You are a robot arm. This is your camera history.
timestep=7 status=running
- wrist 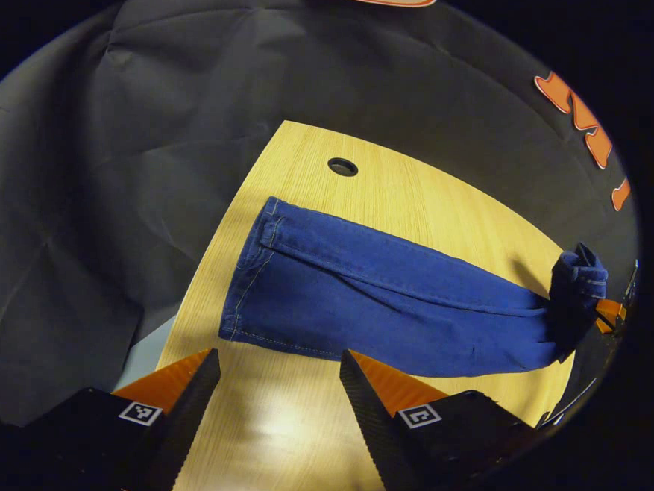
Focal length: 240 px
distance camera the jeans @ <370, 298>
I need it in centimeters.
23.6cm
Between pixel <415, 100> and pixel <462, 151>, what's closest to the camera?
Pixel <415, 100>
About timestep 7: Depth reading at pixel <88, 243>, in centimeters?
29.2cm
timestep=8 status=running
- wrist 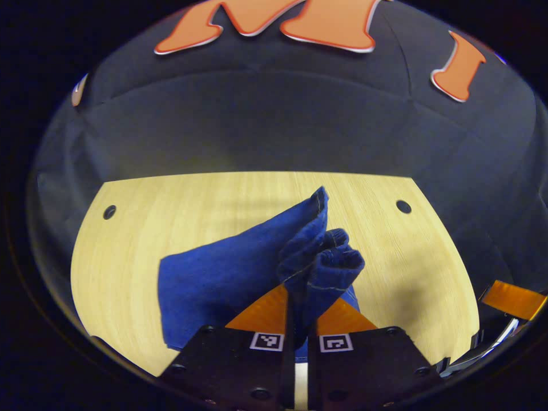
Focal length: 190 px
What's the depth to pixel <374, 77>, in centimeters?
21.6cm
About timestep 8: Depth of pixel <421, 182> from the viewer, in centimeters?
47.2cm
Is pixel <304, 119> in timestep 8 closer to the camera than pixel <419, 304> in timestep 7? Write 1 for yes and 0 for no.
0
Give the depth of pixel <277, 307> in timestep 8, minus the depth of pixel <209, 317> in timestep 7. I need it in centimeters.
-8.2cm
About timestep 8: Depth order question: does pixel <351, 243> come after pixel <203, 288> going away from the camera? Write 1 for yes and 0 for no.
1
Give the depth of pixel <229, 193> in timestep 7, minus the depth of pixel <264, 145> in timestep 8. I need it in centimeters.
8.0cm
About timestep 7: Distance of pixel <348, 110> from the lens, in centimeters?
38.4cm
